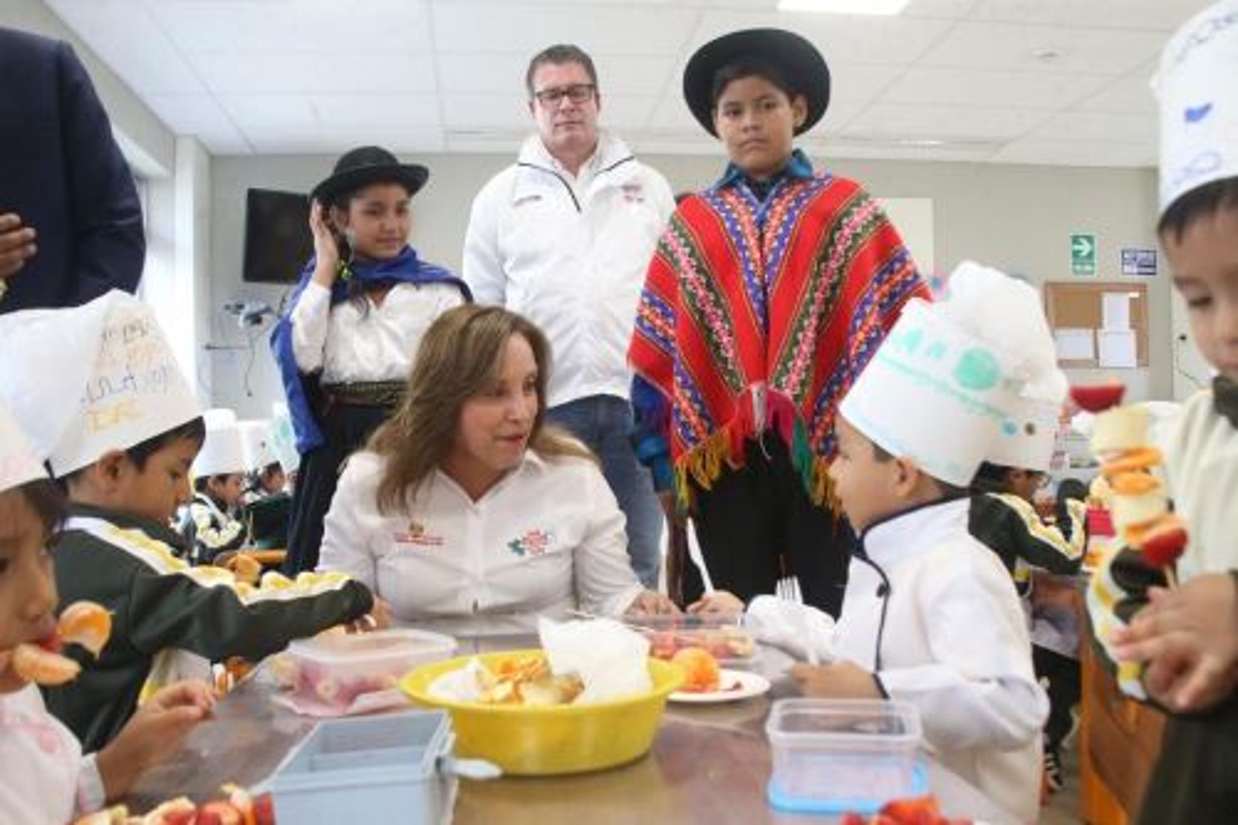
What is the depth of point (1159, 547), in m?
0.768
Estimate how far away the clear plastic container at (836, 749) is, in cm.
93.0
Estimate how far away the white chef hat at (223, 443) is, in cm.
536.5
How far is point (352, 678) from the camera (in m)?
1.324
